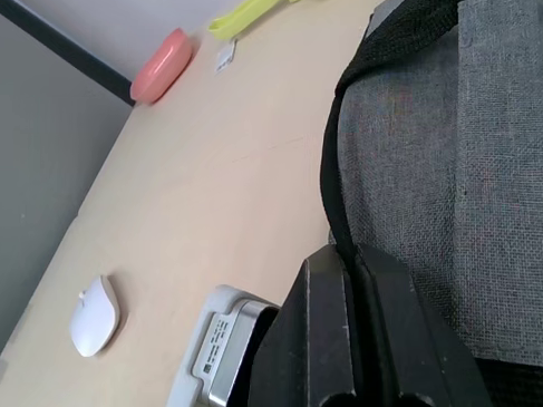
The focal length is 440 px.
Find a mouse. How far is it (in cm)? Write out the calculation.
Location: (96, 317)
Opposite edges: (83, 354), (108, 282)
Size in the image = √((108 - 83)² + (354 - 282)²) = 76 px
Actual size ≈ 7.7 cm
Depth = focal length · actual size / size in the image = 440 · 7.7 / 76 = 44.6 cm
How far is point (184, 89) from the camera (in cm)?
66.0
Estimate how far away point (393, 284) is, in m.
0.072
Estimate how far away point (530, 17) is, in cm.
11.9
